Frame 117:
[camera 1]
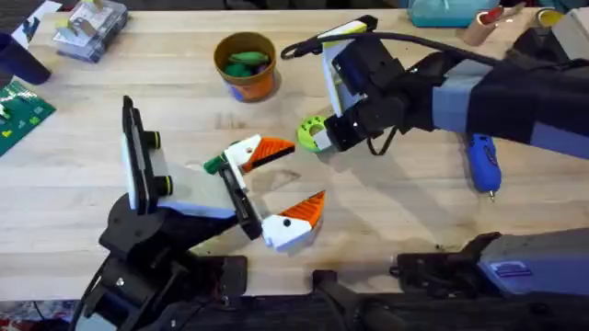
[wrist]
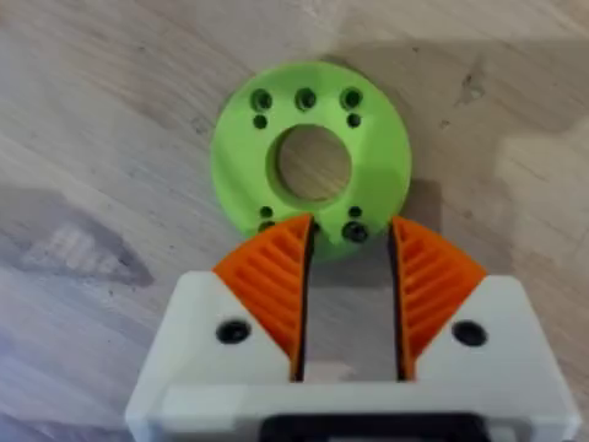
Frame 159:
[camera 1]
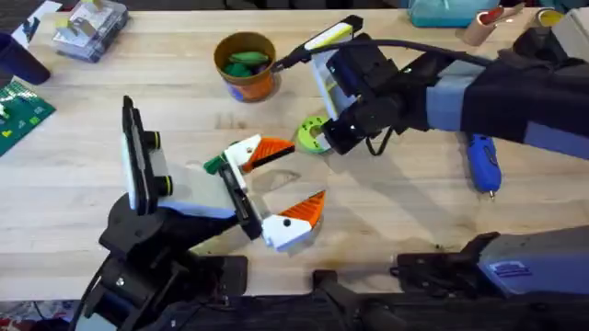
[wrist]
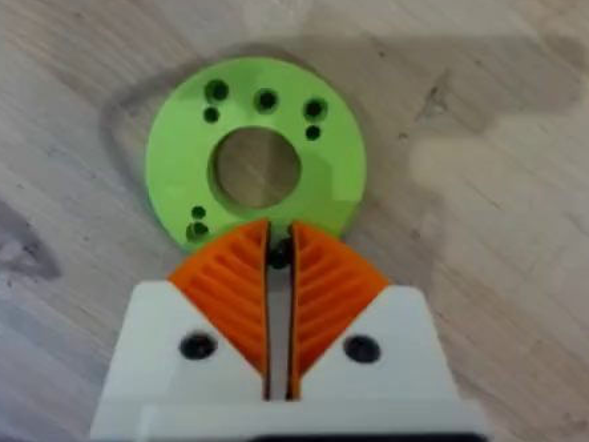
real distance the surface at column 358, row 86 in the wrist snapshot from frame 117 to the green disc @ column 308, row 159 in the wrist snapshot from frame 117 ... 0.046 m
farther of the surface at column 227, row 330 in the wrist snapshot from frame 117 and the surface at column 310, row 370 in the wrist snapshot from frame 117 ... The surface at column 310, row 370 in the wrist snapshot from frame 117
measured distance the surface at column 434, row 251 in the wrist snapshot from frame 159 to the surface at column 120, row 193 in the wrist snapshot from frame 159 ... 0.147 m
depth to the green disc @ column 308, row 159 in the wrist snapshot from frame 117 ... 0.216 m
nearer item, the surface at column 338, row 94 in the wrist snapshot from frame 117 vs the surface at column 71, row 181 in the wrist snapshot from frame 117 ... The surface at column 338, row 94 in the wrist snapshot from frame 117
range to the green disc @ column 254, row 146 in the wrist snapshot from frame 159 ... 0.210 m
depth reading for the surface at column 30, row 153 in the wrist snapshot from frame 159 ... 0.207 m
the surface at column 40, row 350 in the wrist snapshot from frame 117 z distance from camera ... 0.266 m
